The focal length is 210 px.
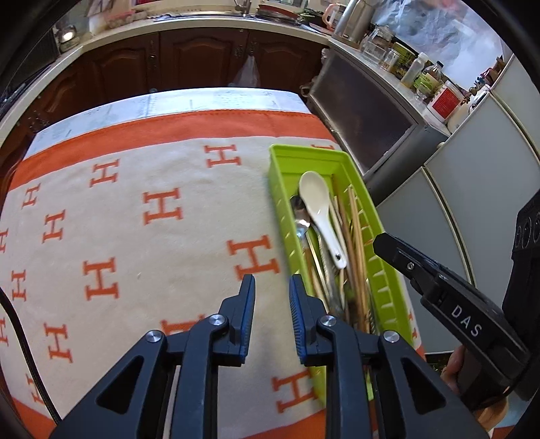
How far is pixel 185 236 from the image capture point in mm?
214

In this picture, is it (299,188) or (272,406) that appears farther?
(299,188)

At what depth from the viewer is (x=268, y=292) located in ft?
0.688

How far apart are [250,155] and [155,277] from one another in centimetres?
20.5

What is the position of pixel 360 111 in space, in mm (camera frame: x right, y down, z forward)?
(346, -442, 638)

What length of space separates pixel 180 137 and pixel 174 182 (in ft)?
0.295

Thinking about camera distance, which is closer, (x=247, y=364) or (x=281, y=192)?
(x=247, y=364)

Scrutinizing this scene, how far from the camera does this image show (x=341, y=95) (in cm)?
70.8

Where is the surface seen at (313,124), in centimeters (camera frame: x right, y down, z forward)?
(8.8, -20.7, 36.5)

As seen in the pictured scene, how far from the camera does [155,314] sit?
17.1 centimetres

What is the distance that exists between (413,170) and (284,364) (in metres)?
0.695

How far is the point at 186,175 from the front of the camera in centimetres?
24.8

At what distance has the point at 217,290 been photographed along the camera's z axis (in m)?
0.199

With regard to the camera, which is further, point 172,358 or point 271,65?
point 271,65

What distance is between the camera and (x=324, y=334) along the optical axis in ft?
0.240

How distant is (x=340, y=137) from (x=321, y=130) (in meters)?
0.469

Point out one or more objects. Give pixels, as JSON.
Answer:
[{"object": "black cable", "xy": [20, 341]}]

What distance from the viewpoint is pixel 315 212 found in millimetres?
245
